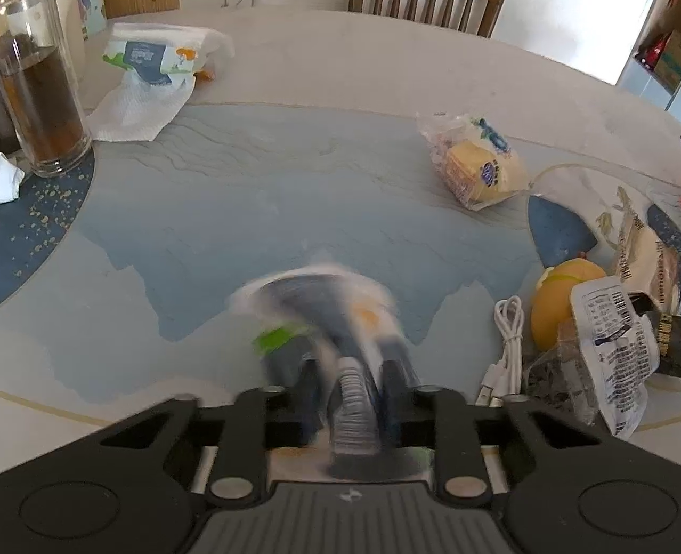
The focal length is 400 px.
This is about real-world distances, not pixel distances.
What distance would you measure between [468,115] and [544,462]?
28.8 centimetres

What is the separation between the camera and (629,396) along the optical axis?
17.9cm

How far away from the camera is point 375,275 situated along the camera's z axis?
24.7 centimetres

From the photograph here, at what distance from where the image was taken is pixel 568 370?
0.172m

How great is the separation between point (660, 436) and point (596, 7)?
139.7cm

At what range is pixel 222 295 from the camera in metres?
0.228

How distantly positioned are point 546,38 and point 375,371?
4.671 feet

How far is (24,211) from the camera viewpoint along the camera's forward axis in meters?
0.249

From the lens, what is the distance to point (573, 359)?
0.176 metres

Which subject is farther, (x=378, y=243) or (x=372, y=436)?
(x=378, y=243)

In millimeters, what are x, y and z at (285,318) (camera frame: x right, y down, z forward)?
(-21, 16, 155)

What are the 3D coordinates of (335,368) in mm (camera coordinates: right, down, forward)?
(-2, 31, 136)

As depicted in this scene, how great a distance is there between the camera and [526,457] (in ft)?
0.223

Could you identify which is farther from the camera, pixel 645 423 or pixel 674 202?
pixel 674 202

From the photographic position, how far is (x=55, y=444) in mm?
162

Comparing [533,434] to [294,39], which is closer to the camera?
[533,434]

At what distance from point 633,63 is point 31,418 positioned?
356.2 cm
